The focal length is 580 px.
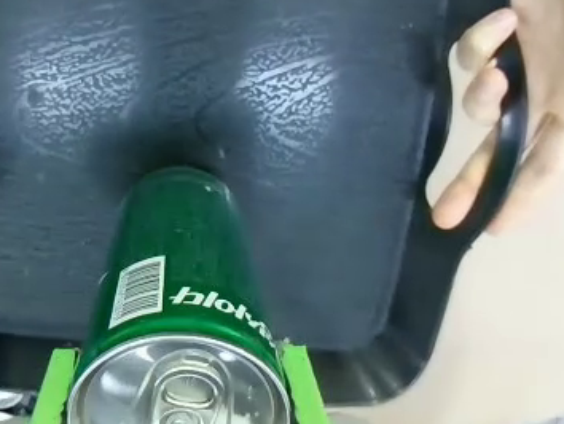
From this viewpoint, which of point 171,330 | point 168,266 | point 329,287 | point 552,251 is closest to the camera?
point 171,330

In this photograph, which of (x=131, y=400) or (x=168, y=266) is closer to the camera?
(x=131, y=400)

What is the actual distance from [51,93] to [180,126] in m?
0.063

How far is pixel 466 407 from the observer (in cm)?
62.1

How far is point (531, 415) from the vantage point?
653 millimetres

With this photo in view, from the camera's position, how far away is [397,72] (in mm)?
280

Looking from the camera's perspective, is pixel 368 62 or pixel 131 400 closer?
pixel 131 400

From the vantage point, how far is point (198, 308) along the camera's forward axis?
12.3 cm

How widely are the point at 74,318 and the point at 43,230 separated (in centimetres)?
5.3

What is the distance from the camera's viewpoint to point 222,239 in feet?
0.550

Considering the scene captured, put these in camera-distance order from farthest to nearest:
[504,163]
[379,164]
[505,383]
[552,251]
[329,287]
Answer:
[505,383] > [552,251] > [329,287] > [379,164] > [504,163]

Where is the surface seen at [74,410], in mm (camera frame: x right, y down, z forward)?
(-42, 42, 110)

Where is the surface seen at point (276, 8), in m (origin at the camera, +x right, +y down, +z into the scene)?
(-0.001, -0.094, 0.258)

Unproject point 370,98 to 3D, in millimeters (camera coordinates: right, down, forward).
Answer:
(45, -56, 283)

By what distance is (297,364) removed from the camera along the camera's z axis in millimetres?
130

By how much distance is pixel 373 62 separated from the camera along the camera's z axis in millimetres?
276

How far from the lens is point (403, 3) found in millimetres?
268

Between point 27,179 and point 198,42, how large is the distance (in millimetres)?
106

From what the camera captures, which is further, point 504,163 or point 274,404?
point 504,163

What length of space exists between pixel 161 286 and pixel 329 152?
17.2cm

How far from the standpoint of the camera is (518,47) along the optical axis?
24.1cm

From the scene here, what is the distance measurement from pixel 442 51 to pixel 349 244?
0.367 feet
